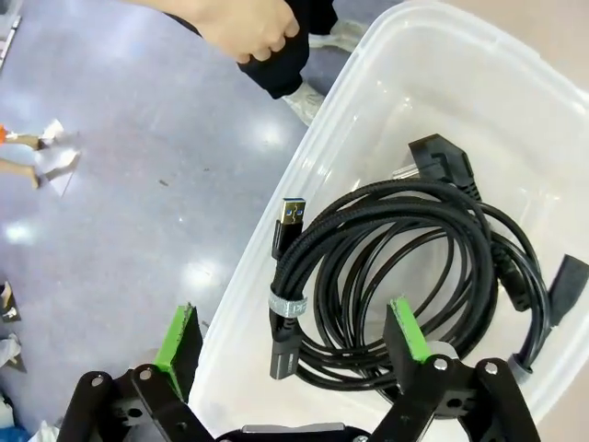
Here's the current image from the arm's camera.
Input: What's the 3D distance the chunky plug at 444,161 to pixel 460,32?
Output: Around 0.091 metres.
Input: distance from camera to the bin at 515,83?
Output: Around 0.147 metres.
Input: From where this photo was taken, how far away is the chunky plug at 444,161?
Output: Around 0.208 metres.
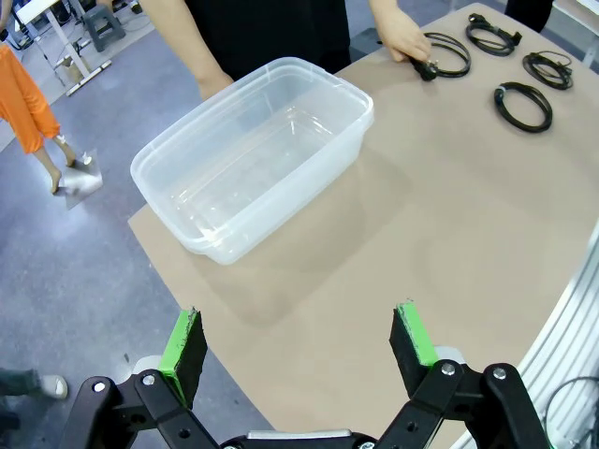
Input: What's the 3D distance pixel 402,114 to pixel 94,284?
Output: Around 1.603 metres.
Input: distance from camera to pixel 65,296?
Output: Around 1.483 metres.
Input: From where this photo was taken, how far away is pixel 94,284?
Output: Around 1.495 metres.
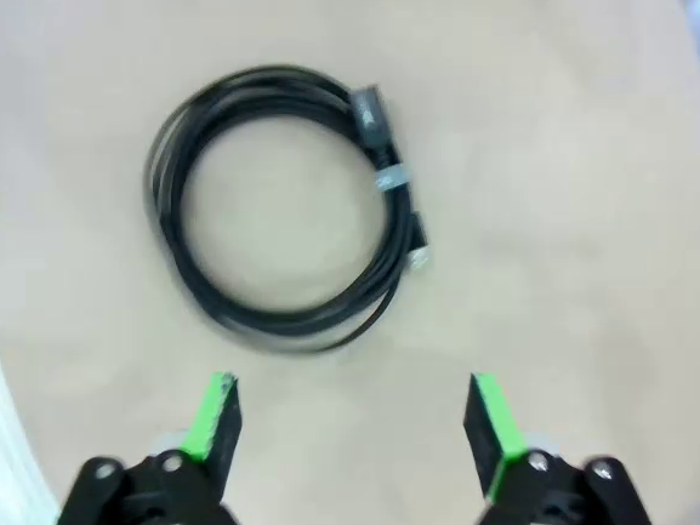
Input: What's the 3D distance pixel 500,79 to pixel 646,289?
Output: Around 0.179 metres.
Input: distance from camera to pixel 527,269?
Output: Around 0.259 metres.
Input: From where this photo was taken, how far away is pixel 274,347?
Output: Around 0.254 metres.
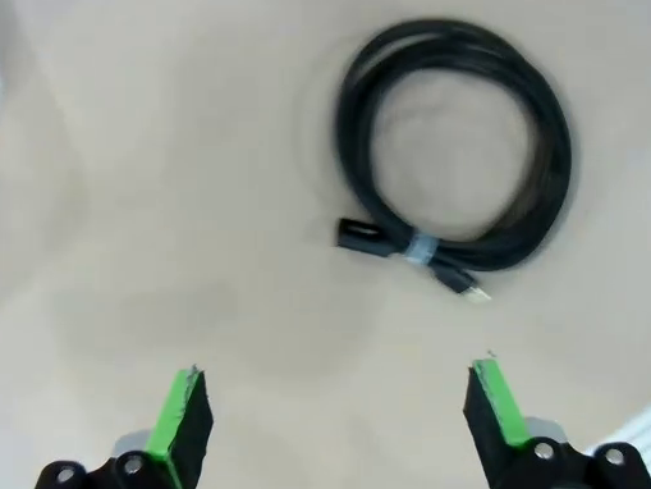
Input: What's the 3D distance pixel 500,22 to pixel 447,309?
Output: Around 0.172 metres.
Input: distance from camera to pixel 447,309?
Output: Around 0.260 metres.
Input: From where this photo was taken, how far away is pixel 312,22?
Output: Around 0.241 metres.
